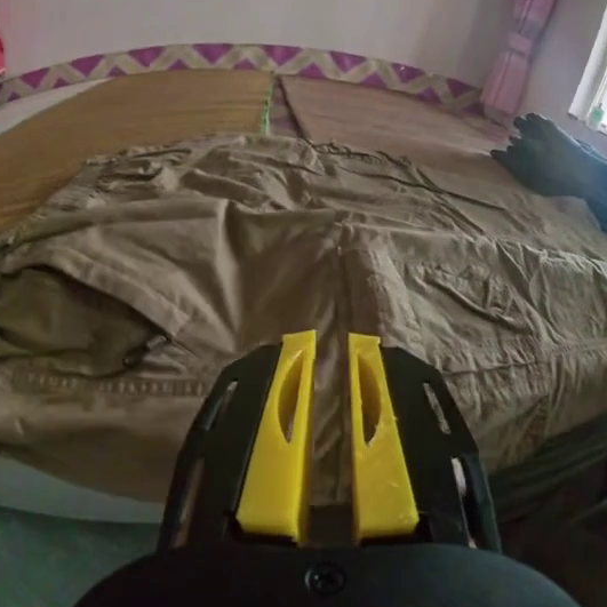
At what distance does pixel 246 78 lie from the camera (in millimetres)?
1394

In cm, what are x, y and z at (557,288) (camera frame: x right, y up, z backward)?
(31.6, 2.5, -32.5)

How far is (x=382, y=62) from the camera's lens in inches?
72.36

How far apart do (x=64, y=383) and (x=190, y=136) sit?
594 mm

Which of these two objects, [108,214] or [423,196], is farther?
[423,196]

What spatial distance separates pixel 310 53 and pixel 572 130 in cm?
171.9

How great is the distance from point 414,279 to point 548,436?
0.774 ft

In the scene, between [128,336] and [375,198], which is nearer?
[128,336]

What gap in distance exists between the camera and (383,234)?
31.4 centimetres

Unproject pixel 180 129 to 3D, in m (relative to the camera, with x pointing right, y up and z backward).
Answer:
(-0.290, 0.401, -0.665)

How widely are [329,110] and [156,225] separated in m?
0.932

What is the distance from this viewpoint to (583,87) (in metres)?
1.216

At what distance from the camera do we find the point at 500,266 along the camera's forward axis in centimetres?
33.2

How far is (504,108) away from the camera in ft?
5.686

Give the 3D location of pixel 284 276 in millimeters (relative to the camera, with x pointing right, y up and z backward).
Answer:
(-18, 26, -301)

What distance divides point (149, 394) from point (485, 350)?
0.983 ft

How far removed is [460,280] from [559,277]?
0.160m

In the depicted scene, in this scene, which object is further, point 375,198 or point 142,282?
point 375,198

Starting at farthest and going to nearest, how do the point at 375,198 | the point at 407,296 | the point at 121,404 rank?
the point at 375,198 > the point at 407,296 > the point at 121,404

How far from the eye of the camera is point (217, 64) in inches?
68.35

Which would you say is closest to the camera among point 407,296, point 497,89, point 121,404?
point 121,404

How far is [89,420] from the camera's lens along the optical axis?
19.6 centimetres

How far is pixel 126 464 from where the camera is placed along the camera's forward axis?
0.195 meters
